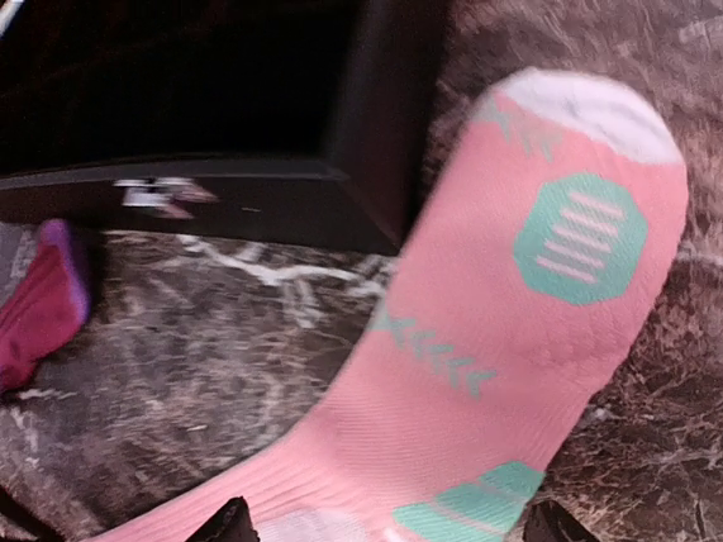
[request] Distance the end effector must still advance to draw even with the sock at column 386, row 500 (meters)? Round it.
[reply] Close to 0.04 metres.
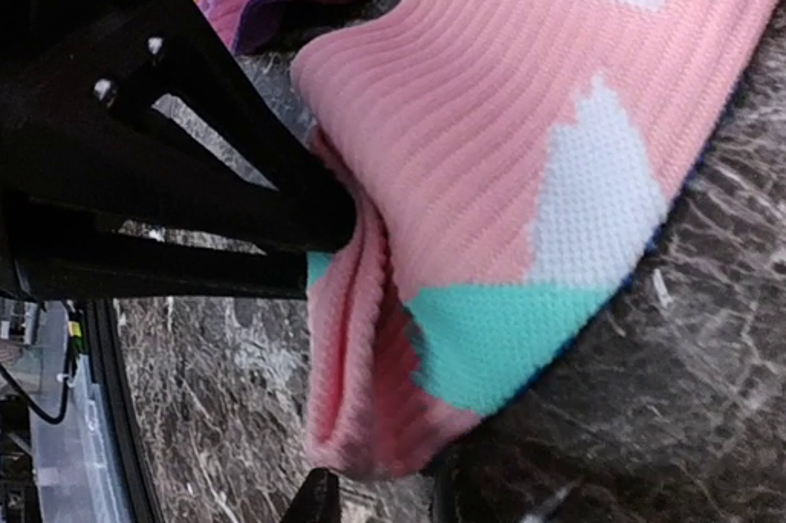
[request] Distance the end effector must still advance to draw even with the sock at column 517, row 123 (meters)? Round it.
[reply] Close to 0.03 metres.
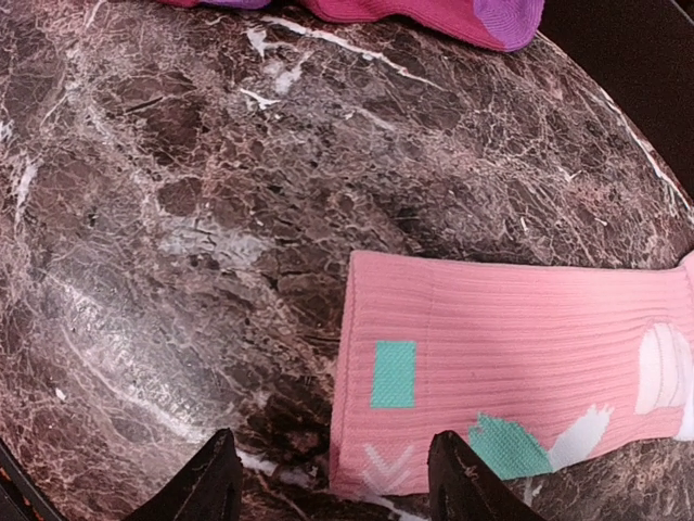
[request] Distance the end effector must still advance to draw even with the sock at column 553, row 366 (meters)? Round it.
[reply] Close to 0.03 metres.
